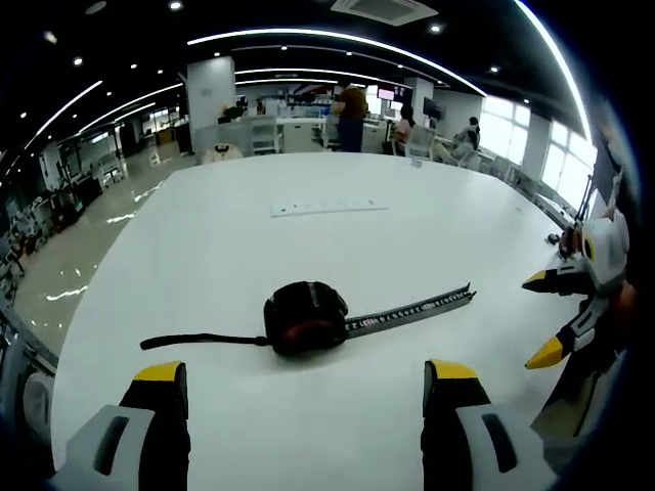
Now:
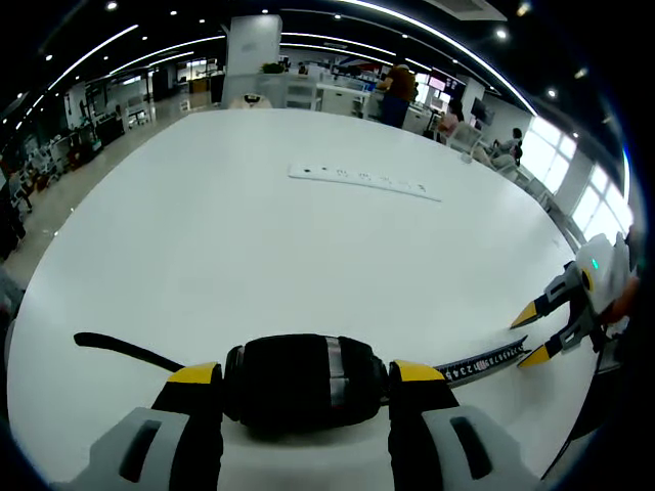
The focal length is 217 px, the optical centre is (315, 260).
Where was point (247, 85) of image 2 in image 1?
[214, 134]
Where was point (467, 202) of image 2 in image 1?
[413, 202]
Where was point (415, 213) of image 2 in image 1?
[366, 222]
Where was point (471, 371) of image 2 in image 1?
[418, 310]
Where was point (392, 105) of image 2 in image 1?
[348, 127]
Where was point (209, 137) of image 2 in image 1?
[201, 193]
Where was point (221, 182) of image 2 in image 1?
[225, 228]
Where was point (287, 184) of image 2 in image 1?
[272, 222]
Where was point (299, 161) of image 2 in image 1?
[276, 202]
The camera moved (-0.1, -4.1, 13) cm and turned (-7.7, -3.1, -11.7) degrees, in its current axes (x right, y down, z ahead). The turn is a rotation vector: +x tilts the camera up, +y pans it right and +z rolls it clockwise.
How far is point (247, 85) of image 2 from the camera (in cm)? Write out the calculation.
Match in image 1: (214, 134)
Lens distortion: too large to triangulate
Depth by eye: about 104.3 cm
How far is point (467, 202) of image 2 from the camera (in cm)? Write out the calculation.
Match in image 1: (413, 202)
Lens distortion: too large to triangulate
Depth by eye: about 40.4 cm
